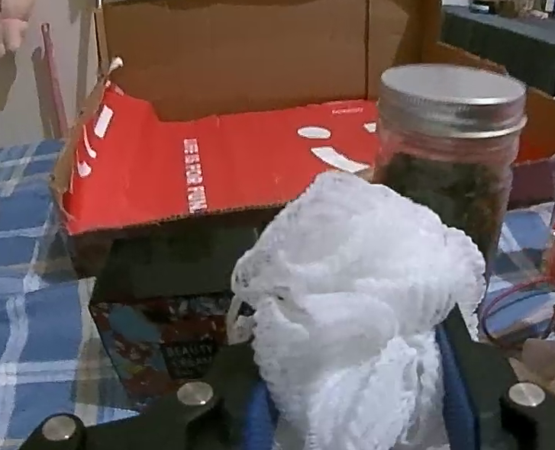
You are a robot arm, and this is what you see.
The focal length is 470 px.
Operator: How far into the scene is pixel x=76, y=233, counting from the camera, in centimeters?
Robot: 24.5 centimeters
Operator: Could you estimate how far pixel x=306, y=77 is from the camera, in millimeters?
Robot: 488 millimeters
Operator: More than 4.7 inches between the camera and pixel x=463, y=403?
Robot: nope
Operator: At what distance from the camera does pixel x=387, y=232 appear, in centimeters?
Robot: 10.1 centimeters
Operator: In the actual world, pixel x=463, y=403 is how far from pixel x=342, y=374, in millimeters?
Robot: 24 millimeters
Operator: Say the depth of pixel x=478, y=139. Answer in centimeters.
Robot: 14.5 centimeters
